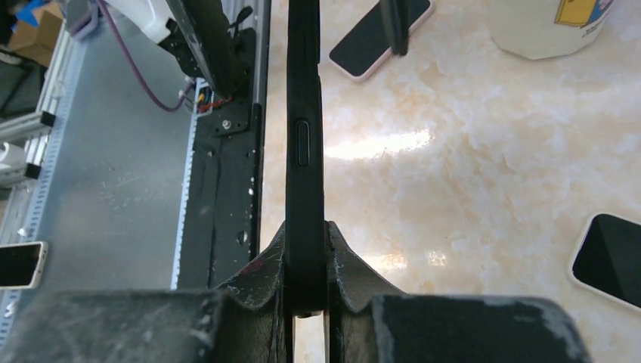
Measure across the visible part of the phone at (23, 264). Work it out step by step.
True size ≈ 8.2 cm
Edge pixels: (23, 243), (23, 288)
Apparent size = 288 - 243 = 45 px
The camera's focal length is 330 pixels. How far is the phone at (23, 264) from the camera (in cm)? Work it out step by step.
Depth = focal length · true size / apparent size = 330 · 8.2 / 45 = 60.1 cm
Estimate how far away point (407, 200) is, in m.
0.38
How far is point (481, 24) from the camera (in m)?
0.42
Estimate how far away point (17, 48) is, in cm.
175.4
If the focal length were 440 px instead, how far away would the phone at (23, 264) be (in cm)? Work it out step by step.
Depth = focal length · true size / apparent size = 440 · 8.2 / 45 = 80.2 cm
